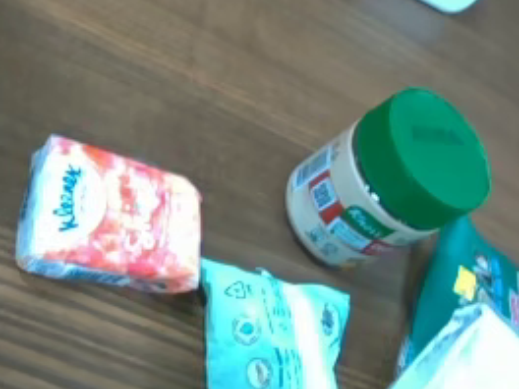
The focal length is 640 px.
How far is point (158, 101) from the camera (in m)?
0.342
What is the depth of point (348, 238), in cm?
31.6
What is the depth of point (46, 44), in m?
0.321
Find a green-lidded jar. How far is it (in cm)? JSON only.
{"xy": [396, 177], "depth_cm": 28.4}
